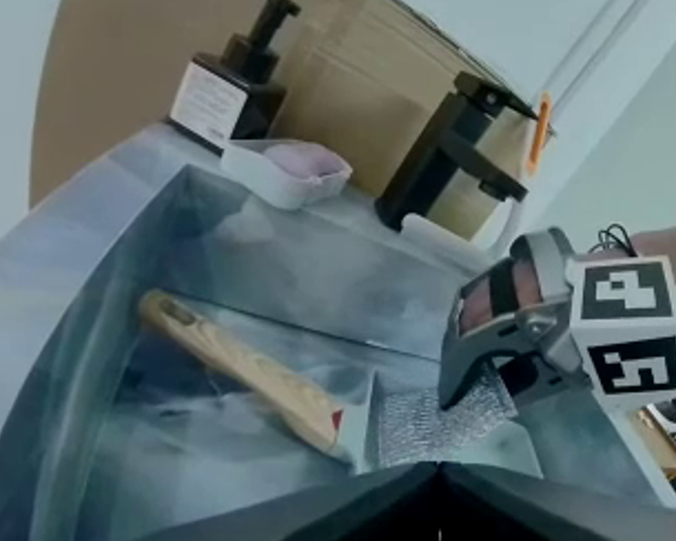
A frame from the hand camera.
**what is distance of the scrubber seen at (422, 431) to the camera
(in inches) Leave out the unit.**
10.1

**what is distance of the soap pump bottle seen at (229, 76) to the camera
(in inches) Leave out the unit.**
10.1

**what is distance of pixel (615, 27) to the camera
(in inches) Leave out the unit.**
12.2

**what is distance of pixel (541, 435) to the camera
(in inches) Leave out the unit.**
11.9

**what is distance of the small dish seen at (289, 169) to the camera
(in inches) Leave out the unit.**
10.7

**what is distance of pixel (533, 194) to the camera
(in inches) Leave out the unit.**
17.6

